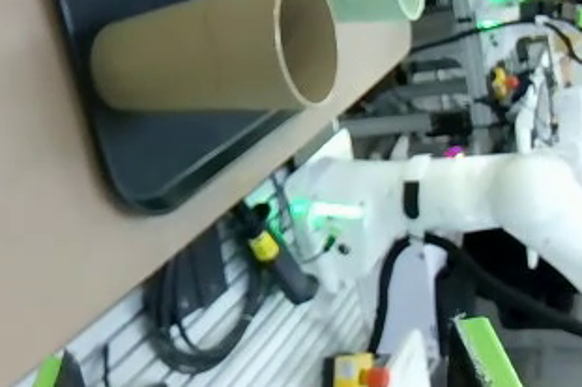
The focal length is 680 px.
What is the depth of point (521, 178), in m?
0.852
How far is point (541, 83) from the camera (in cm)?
268.1
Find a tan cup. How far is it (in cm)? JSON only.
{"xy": [247, 45], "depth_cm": 39.2}
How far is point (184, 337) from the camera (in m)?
0.735
